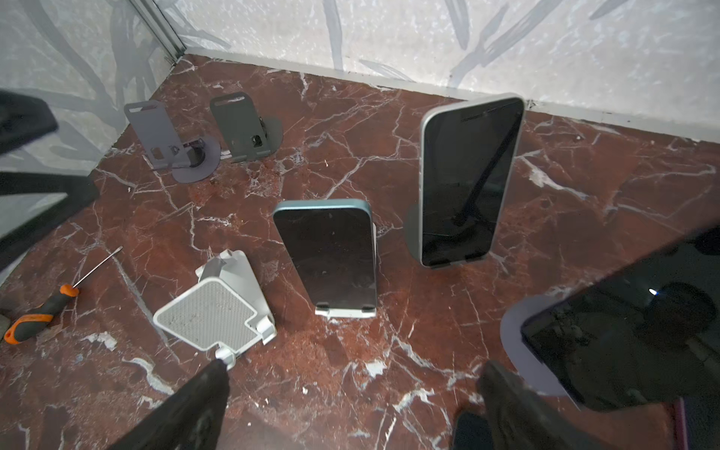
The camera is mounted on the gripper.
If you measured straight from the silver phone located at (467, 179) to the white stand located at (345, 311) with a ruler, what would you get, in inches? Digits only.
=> 7.0
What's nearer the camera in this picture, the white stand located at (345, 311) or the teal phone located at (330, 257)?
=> teal phone
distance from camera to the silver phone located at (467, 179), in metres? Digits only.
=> 0.201
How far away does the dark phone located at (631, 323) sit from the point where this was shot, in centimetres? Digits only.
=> 16.1
